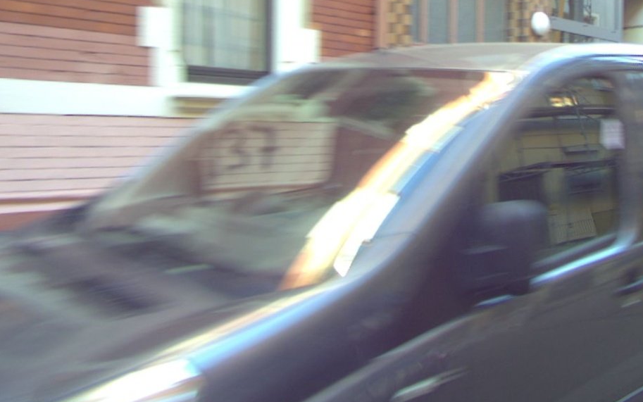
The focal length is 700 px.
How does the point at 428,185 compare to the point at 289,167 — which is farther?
the point at 428,185

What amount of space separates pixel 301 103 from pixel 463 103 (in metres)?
0.63

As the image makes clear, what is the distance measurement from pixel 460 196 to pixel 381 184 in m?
0.54

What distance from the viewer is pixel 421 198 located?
339cm

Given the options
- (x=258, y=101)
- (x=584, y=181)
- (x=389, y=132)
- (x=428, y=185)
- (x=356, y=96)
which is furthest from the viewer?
(x=428, y=185)

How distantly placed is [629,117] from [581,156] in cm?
27

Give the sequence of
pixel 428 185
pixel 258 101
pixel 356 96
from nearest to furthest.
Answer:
pixel 356 96 < pixel 258 101 < pixel 428 185

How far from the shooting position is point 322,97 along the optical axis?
8.02ft

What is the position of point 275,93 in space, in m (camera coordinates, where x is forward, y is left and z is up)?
(2.80, 0.19, 0.42)

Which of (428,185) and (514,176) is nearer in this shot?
(514,176)

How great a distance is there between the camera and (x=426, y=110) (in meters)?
2.09

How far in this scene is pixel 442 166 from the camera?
3216 millimetres

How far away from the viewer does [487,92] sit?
2.13m

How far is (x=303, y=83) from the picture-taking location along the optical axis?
9.07 ft

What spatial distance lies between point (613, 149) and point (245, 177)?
1.37 meters

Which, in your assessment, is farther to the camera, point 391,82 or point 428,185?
point 428,185

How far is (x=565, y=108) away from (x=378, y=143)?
119 centimetres

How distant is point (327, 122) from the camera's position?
2251mm

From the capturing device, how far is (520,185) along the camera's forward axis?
2.84 m

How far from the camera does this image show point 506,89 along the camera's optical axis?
2.09 meters

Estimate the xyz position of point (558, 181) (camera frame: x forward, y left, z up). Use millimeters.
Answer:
(2742, -938, 77)

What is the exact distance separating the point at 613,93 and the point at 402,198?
1.23m

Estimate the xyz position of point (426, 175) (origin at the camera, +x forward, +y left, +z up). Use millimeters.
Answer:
(3362, -507, 123)
